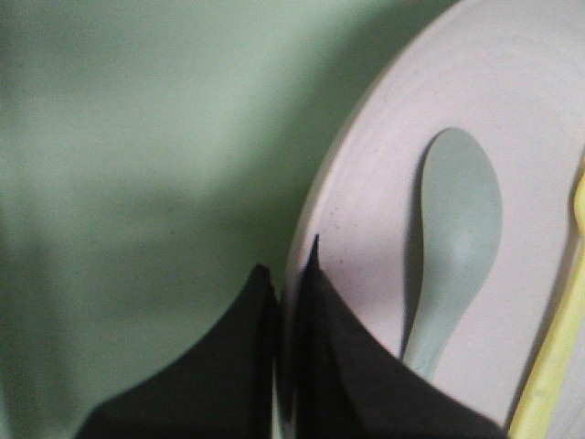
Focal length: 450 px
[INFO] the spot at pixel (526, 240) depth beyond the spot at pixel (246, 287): 91 millimeters.
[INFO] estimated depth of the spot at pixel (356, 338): 85 millimeters.
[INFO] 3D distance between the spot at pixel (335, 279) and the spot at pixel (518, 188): 97 millimeters.
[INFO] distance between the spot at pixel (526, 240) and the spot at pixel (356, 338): 147 millimeters.
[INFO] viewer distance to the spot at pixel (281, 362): 112 millimeters.
